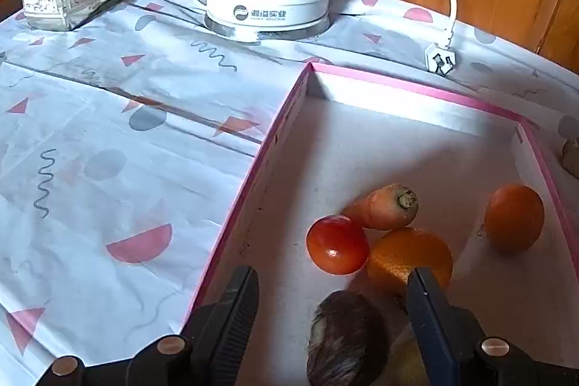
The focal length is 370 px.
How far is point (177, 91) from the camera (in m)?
0.284
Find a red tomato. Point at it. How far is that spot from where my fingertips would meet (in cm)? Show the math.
Where the fingertips would meet: at (329, 270), depth ≈ 13.1 cm
Red tomato: at (338, 244), depth ≈ 16.3 cm
Ahead = object depth - fingertip depth = 16.3 - 13.1 = 3.2 cm
Right of the fingertips ≈ 0.4 cm
Down from the fingertips ≈ -0.3 cm
Total distance = sqrt(ahead^2 + right^2 + down^2) = sqrt(3.2^2 + 0.4^2 + (-0.3)^2) = 3.2 cm
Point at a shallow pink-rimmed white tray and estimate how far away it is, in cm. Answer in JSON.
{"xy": [413, 96], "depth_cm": 29.0}
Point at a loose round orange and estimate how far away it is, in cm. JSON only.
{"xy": [513, 217], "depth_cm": 18.9}
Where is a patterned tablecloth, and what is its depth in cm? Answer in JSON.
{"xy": [62, 147], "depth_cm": 22.0}
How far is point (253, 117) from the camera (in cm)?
27.2
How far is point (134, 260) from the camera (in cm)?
17.0
